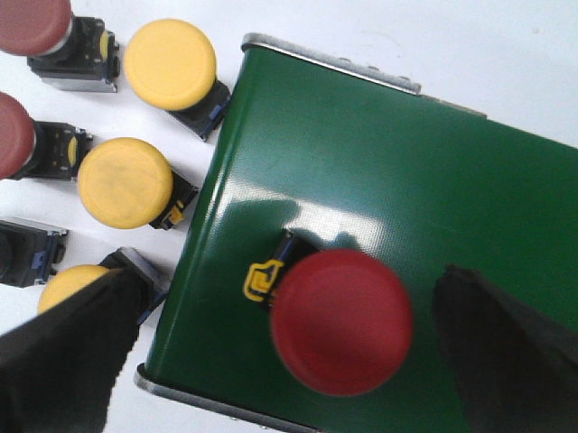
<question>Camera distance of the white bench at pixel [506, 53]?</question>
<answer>274 mm.</answer>
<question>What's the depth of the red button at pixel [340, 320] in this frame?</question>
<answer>139 mm.</answer>
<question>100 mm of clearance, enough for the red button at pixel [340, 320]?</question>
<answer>Yes.</answer>
